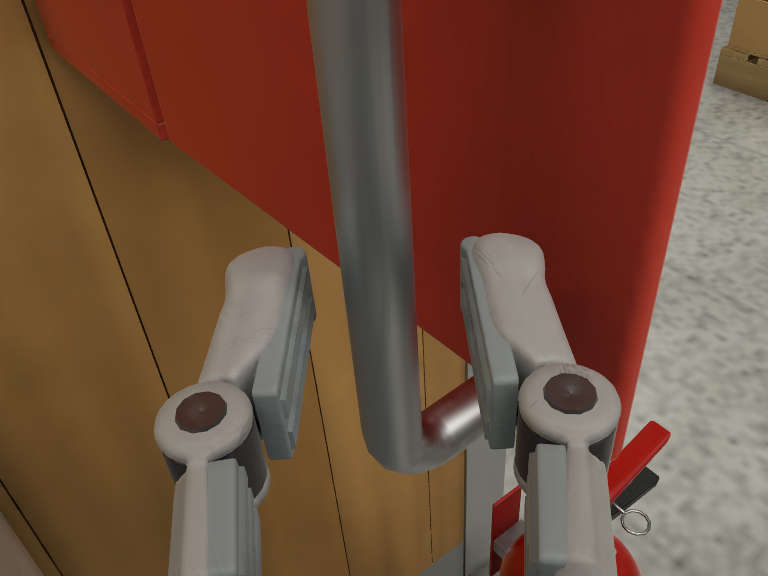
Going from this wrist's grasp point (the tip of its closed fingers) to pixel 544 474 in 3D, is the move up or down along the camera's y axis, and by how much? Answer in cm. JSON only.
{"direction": "down", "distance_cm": 1.7}

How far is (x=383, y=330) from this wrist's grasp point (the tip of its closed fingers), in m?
0.002

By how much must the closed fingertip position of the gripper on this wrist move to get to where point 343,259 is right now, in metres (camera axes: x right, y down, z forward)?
(-0.007, -0.009, -0.006)

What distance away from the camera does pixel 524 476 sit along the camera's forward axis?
9.9cm

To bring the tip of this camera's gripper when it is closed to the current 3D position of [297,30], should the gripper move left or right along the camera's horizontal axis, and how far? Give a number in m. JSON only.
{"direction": "left", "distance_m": 0.022}

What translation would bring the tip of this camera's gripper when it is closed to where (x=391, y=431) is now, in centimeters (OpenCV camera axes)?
(0.1, 2.2, 1.6)

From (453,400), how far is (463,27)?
0.249ft

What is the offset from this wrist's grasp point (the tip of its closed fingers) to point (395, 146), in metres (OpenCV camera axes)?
(0.001, -0.024, -0.019)

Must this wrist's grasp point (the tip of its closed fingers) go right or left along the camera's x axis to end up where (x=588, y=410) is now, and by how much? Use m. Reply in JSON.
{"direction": "right", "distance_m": 0.025}

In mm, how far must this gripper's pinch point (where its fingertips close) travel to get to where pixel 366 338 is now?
5

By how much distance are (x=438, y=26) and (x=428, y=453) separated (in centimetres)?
8.4

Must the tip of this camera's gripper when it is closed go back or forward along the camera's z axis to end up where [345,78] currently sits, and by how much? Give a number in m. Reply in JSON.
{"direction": "back", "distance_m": 0.027}

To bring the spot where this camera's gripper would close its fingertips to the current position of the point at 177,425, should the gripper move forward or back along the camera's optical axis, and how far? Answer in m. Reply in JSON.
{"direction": "back", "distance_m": 0.027}

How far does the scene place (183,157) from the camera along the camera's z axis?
485 mm

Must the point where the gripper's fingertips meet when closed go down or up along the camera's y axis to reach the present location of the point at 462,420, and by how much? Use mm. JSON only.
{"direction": "down", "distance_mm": 23}

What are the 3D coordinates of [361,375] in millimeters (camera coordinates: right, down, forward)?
(-4, 16, 129)

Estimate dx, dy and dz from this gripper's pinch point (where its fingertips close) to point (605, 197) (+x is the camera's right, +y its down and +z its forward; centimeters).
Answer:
(3.8, -2.1, 0.7)

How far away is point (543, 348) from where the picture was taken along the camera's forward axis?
10.1cm

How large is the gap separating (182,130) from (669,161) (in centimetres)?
21.0

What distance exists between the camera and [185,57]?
0.247m
